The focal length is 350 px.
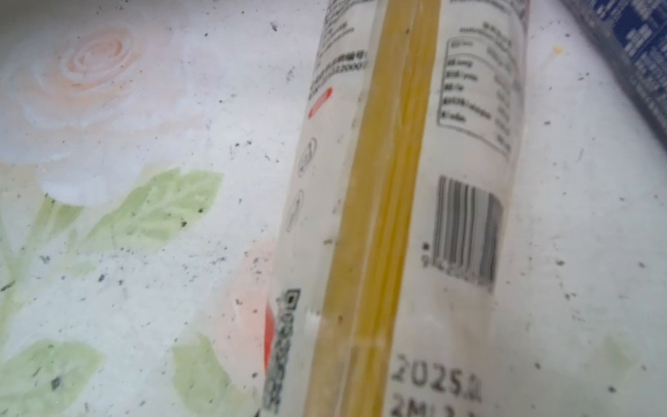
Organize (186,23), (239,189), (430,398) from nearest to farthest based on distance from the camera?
(430,398) → (239,189) → (186,23)

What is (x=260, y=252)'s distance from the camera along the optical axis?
12.5 centimetres

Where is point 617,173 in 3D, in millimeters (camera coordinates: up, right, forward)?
(11, 101, 116)

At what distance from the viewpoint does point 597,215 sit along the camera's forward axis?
11.1 centimetres

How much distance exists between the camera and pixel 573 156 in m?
0.121

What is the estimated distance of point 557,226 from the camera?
0.367 feet

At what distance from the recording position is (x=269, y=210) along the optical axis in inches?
5.18

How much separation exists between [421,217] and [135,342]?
4.16 inches

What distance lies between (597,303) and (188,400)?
0.430 ft

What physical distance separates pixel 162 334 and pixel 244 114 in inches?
3.39

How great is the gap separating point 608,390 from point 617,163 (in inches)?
2.85

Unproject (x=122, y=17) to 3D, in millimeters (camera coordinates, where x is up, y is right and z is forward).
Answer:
(90, -106, 189)

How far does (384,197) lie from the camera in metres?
0.073

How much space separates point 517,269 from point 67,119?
0.196 metres

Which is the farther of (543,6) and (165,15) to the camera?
(165,15)

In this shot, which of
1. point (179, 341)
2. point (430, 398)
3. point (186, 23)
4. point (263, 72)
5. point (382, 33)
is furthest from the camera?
point (186, 23)

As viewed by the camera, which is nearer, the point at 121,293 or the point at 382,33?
the point at 382,33

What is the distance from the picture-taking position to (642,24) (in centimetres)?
11.0

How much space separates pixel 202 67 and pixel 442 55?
12.0 centimetres

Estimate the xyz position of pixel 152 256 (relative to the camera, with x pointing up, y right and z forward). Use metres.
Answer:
(-0.017, -0.066, 0.131)

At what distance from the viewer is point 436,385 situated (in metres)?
0.059

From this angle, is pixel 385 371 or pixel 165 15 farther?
pixel 165 15

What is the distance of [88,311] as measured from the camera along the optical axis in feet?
0.413
